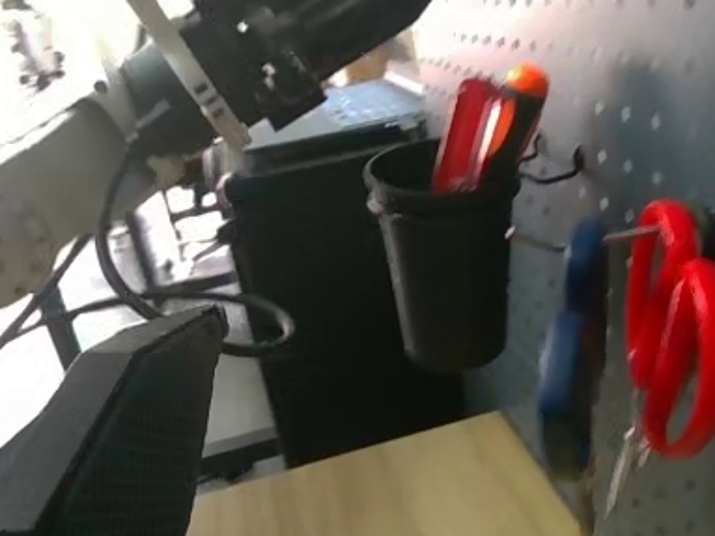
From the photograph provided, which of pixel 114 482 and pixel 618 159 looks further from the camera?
pixel 618 159

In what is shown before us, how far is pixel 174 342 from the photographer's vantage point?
9.0 cm

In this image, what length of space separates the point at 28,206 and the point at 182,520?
259mm

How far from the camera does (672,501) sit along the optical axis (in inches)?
15.36

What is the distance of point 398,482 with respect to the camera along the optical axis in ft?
1.96

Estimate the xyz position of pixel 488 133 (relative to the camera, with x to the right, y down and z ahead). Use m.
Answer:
(0.063, -0.064, 0.347)

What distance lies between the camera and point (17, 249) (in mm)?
316

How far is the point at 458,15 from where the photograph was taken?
561 millimetres

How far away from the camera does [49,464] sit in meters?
0.07

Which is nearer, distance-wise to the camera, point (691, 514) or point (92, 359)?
point (92, 359)

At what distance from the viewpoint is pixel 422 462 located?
24.31 inches

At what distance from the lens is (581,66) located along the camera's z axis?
380 mm

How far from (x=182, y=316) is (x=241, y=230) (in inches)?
27.90

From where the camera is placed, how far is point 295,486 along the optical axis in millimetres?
627

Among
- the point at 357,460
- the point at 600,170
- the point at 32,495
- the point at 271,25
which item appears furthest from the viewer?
the point at 357,460

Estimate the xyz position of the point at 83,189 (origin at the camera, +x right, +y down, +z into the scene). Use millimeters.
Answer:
(-116, -34, 322)

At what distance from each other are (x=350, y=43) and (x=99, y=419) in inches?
10.42

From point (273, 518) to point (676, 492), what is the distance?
1.065 ft

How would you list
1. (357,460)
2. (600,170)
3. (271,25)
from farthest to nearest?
(357,460) → (600,170) → (271,25)

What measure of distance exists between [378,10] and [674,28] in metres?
0.12

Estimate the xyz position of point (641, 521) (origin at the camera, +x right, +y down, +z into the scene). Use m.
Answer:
(0.173, 0.155, 0.435)

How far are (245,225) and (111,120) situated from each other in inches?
18.82
